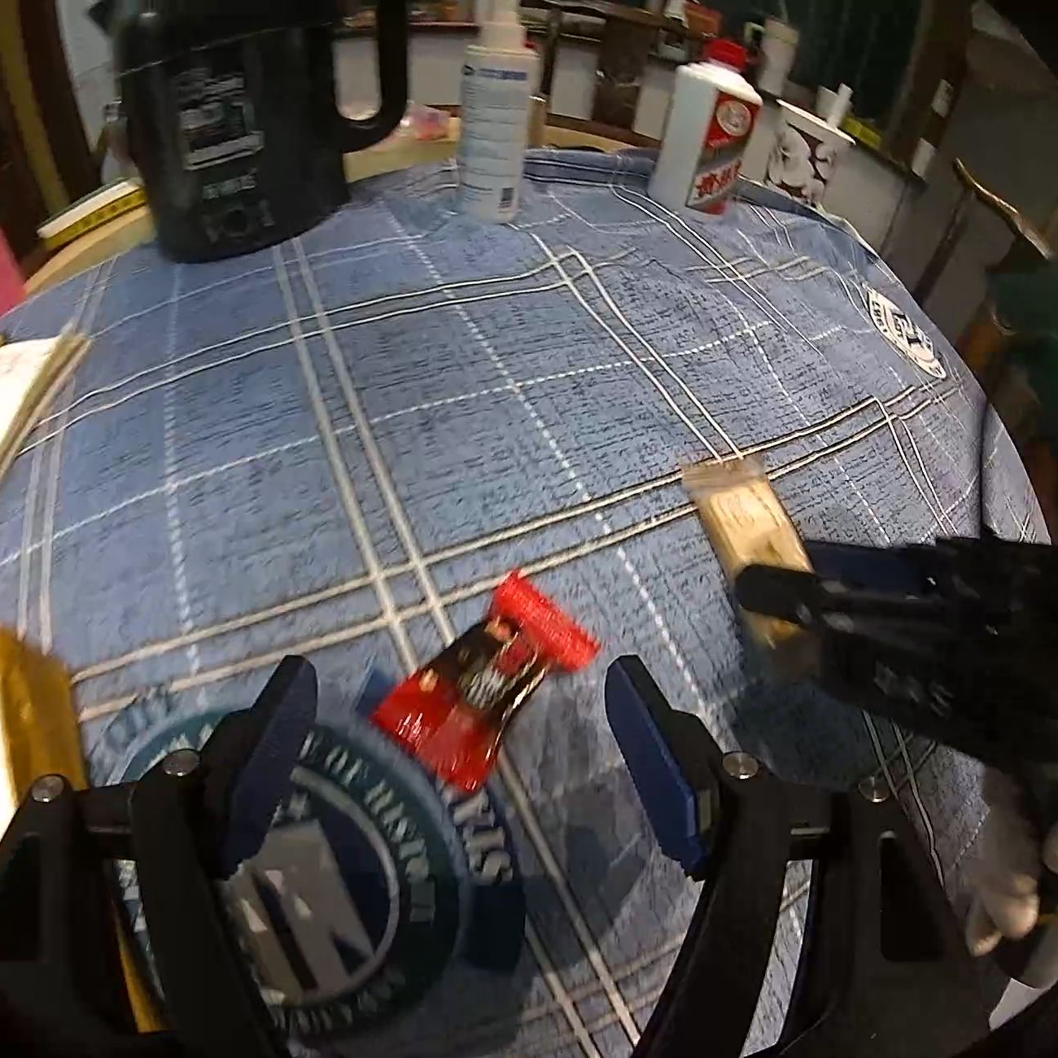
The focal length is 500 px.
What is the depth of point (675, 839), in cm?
6.8
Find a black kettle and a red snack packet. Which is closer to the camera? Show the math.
Black kettle: pixel (237, 139), depth ~ 20.5 cm
Red snack packet: pixel (489, 692), depth ~ 13.7 cm
Depths: 13.7 < 20.5
Closer: red snack packet
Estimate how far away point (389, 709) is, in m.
0.140
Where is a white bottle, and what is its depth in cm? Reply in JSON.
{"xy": [493, 123], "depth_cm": 23.1}
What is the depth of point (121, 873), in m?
0.110
